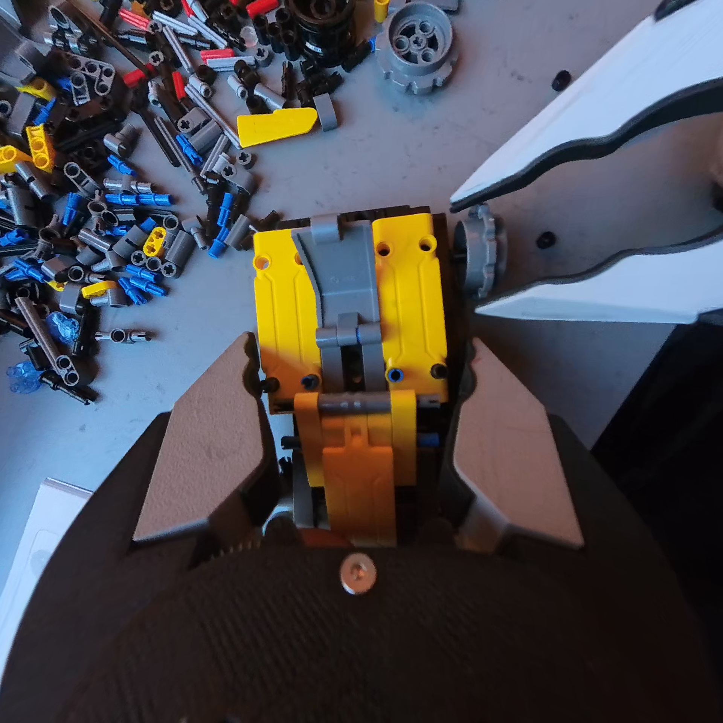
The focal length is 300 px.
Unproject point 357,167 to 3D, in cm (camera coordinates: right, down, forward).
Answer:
(-0.2, -9.8, 15.3)

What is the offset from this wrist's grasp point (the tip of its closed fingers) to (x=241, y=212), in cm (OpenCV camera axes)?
(-6.0, -6.0, 0.1)

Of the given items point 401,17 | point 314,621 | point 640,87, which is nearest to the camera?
point 314,621

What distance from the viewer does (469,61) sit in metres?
0.15

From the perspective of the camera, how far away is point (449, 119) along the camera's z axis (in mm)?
153

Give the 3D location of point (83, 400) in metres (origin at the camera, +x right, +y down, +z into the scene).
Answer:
(-0.134, 0.019, 0.146)

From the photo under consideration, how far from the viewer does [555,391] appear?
0.15 metres

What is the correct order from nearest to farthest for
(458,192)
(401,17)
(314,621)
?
(314,621) < (458,192) < (401,17)

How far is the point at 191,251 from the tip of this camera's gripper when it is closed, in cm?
9.4

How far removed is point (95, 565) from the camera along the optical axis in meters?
0.05

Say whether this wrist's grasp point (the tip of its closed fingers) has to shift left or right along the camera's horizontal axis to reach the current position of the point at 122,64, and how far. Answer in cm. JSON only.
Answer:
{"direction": "left", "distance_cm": 12.0}

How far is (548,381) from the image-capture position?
15.1cm

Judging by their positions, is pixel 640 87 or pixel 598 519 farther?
pixel 640 87

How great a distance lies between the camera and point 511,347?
0.15 meters

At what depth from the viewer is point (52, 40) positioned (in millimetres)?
144

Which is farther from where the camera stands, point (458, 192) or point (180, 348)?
point (180, 348)

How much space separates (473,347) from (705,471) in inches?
7.33

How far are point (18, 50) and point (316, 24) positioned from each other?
0.428ft

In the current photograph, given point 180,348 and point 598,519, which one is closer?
point 598,519

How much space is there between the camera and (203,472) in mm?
70

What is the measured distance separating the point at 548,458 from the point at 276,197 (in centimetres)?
15.9

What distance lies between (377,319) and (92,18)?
0.21 metres

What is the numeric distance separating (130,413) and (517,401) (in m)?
0.17

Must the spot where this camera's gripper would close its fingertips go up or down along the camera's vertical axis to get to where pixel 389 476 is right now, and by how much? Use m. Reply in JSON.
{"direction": "down", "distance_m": 0.053}

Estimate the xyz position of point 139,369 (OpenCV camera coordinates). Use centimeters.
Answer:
(-11.0, 0.4, 15.1)

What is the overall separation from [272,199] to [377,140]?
0.06m

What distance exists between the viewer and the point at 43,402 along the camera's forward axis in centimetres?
15.0
